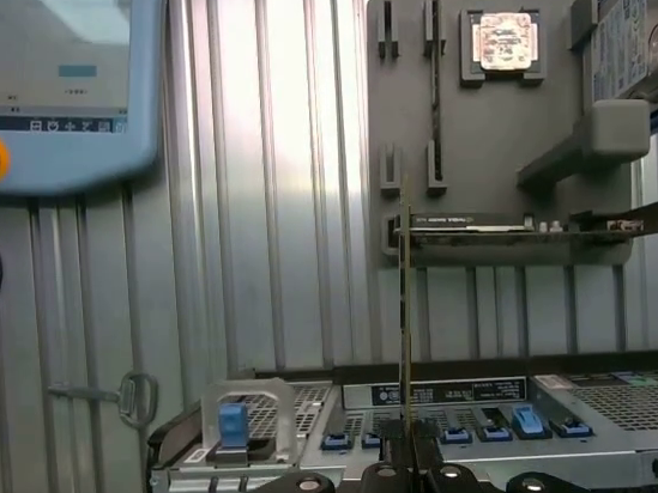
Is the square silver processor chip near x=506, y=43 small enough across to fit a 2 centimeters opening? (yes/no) no
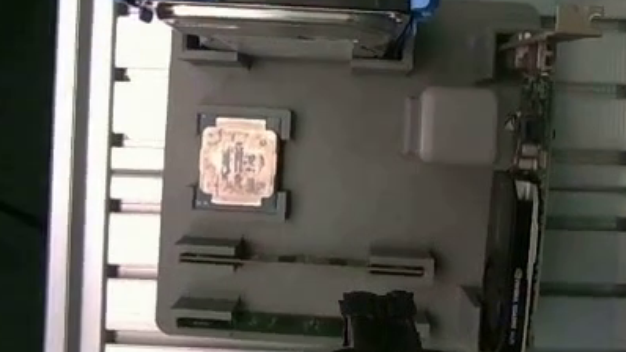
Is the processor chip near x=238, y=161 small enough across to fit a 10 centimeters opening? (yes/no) yes
